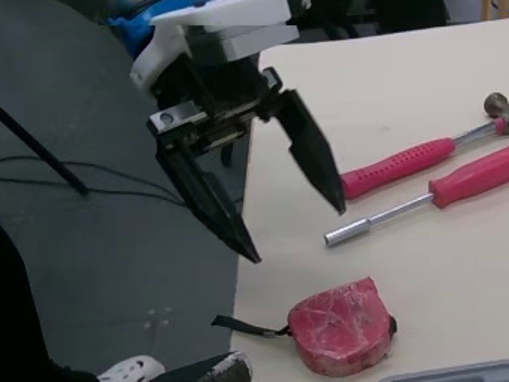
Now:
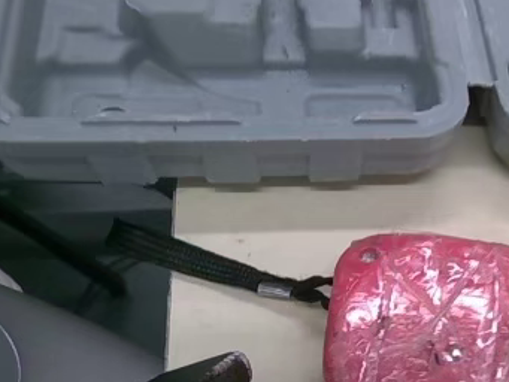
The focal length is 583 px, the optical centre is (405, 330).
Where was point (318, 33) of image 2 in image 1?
out of view
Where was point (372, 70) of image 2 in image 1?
out of view
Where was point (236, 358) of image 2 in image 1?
on the gripper
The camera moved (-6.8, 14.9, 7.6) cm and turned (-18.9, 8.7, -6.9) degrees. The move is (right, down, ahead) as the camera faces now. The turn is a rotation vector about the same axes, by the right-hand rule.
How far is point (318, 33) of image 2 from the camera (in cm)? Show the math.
Same point in image 1: out of view, so can't triangulate
Depth by eye: about 15.1 cm
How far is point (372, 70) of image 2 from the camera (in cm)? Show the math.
Same point in image 1: out of view, so can't triangulate
Depth by eye: about 15.5 cm
